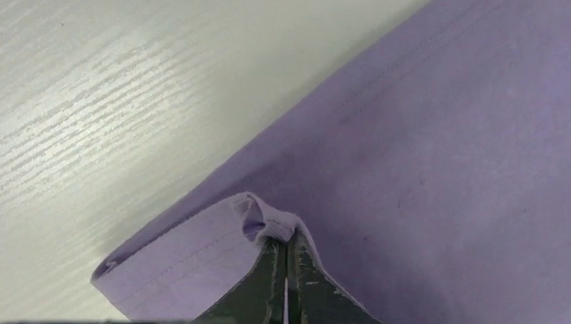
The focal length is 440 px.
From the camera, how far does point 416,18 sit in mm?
192

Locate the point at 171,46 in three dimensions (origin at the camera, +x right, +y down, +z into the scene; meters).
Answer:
(-0.046, -0.046, 0.180)

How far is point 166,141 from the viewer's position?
18.6 centimetres

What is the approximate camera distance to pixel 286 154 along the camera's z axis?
19.3 cm

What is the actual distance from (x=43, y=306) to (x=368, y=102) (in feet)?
0.56

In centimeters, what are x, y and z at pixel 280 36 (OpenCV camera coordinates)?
(-0.2, -5.2, 18.6)

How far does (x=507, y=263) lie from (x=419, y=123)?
9.0 cm

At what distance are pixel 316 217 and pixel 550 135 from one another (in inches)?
4.82

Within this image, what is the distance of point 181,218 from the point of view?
19.0 centimetres

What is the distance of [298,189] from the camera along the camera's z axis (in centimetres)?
19.6

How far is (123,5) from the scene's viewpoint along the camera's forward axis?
6.91 inches

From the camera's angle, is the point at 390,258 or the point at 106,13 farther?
the point at 390,258

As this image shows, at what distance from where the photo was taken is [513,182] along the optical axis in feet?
0.69

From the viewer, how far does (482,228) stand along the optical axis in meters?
0.21

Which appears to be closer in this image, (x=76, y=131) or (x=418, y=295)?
(x=76, y=131)

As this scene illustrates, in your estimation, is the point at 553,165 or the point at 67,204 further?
the point at 553,165

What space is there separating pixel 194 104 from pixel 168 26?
0.106ft

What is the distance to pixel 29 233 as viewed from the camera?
18.4cm

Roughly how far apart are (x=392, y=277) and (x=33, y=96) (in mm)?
177

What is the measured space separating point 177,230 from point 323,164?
7.1 cm

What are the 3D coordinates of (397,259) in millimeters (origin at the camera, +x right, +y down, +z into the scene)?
(55, 48, 209)
